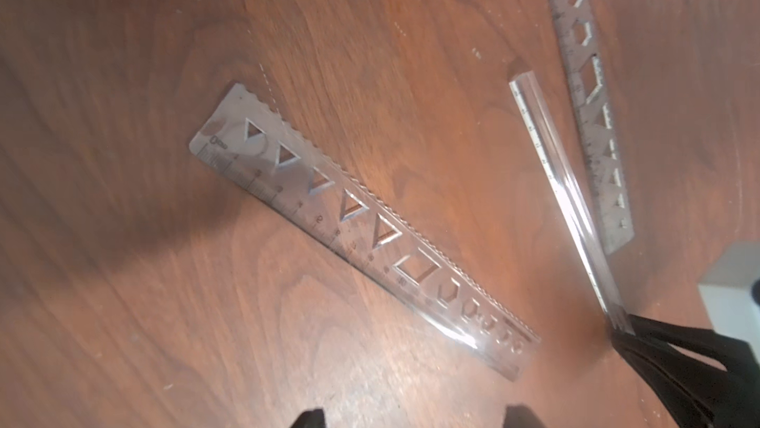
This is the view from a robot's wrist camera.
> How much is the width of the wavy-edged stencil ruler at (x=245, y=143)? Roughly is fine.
I'd say 3 centimetres.
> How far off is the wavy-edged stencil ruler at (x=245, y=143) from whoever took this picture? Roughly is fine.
14 centimetres or so.
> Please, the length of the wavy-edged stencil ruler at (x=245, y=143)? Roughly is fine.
It's 21 centimetres long.
